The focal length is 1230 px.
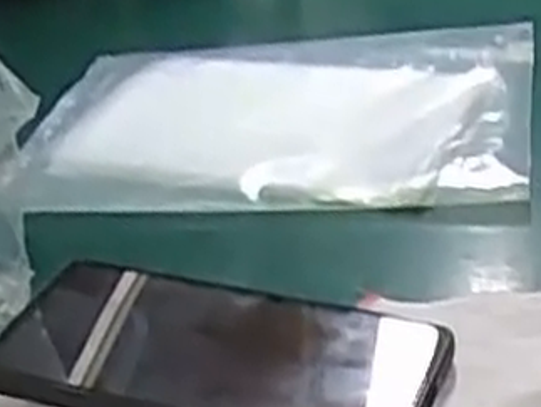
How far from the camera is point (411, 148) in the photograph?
598mm

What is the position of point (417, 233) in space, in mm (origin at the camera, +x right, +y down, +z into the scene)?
(65, 13, 538)

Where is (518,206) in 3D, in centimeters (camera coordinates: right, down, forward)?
(10.8, 0.1, 53.1)

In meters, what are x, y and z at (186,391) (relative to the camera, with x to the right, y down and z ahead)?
(-0.029, 0.066, 0.428)

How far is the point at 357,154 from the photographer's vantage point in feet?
2.00

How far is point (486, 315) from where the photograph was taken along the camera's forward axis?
46.8 centimetres

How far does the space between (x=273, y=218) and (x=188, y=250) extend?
4.1 cm

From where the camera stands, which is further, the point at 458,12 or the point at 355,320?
the point at 458,12

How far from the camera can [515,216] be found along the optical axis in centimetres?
52.6

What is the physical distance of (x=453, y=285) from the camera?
492 millimetres

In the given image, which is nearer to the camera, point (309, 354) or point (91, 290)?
point (309, 354)

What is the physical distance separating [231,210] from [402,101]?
12.0 cm

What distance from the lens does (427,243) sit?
528mm

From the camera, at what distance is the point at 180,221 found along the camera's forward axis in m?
0.57

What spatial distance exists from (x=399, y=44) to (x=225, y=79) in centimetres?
9.8

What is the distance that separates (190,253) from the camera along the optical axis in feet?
1.83

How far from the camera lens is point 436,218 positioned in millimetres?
542

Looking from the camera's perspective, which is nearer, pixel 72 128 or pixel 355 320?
pixel 355 320

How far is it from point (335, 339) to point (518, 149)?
168 millimetres

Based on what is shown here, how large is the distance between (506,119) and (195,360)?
223mm

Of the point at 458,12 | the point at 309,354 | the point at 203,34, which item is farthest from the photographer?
the point at 458,12

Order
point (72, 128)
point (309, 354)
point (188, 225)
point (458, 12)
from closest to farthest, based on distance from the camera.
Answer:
point (309, 354) → point (188, 225) → point (72, 128) → point (458, 12)

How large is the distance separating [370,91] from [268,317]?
0.22 meters
